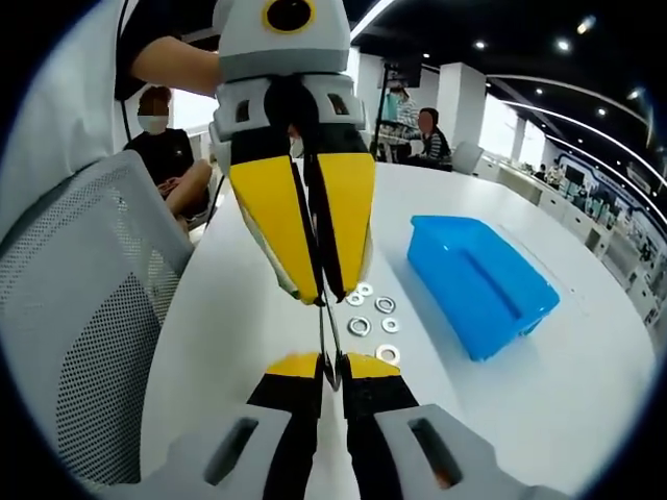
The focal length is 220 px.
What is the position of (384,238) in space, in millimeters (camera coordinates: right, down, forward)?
(66, -22, 291)

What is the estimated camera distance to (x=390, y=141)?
1981mm

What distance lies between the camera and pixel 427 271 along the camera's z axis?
0.213 metres

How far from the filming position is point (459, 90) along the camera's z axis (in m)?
2.604

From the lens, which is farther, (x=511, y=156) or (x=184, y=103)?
(x=511, y=156)

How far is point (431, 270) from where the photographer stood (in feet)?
0.677

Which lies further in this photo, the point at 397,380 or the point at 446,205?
the point at 446,205

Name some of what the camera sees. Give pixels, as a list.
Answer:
- tweezers [325, 331]

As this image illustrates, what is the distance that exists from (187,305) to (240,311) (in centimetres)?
5.6

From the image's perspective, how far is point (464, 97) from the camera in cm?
268.5

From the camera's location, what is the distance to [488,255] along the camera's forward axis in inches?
9.33

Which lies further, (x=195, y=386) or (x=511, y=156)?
(x=511, y=156)

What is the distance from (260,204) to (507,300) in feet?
0.892

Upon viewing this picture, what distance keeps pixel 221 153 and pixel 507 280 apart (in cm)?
29.4

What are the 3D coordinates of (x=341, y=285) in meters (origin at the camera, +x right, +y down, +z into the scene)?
(0.002, 0.009, 0.063)

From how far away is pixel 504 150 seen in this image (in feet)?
12.382

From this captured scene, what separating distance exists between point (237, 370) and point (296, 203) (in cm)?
13.1

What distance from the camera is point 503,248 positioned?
21.2 cm
